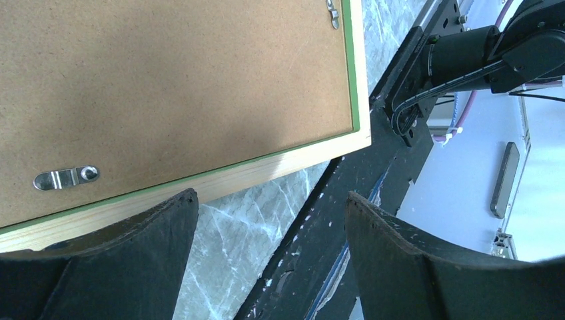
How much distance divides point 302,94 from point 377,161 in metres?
0.127

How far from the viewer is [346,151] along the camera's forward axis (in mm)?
231

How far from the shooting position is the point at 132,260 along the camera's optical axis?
84 millimetres

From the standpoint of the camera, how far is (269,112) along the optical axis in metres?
0.189

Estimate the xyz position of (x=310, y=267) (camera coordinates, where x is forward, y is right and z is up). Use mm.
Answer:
(243, 24, -89)

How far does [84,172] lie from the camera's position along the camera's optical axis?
0.127 metres

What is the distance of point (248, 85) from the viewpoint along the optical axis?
0.582 ft

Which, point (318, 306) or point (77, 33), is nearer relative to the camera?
point (77, 33)

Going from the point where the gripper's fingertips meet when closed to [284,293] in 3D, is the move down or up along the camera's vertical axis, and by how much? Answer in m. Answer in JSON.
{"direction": "down", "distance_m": 0.087}

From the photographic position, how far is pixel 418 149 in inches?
13.31

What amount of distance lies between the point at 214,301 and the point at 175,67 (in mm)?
148

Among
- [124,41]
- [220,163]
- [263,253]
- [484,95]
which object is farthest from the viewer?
[484,95]

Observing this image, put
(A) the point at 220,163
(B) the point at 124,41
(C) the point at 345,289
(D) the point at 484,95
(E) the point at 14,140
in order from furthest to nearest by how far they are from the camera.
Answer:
1. (D) the point at 484,95
2. (C) the point at 345,289
3. (A) the point at 220,163
4. (B) the point at 124,41
5. (E) the point at 14,140

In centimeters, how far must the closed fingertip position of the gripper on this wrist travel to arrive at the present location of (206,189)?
3.7

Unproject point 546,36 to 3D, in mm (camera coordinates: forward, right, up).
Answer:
(223, 207, 98)

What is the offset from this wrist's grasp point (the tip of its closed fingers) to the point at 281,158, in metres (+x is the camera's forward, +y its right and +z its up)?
(0.042, 0.006, 0.020)

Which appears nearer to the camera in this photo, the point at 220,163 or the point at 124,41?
the point at 124,41

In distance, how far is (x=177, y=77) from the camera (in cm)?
15.0

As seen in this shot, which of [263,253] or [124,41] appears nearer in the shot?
[124,41]

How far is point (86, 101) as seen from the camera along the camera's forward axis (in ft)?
0.411

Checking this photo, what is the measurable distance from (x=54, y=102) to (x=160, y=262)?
81mm

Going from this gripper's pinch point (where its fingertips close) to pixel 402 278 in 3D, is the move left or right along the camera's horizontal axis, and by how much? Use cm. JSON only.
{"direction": "right", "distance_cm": 3.9}

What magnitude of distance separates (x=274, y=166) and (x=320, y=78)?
7.9cm

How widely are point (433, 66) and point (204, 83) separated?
0.263 metres

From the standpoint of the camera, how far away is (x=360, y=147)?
241mm

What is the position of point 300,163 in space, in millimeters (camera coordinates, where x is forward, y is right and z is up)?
(202, 13, -1)

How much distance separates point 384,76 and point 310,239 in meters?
0.185
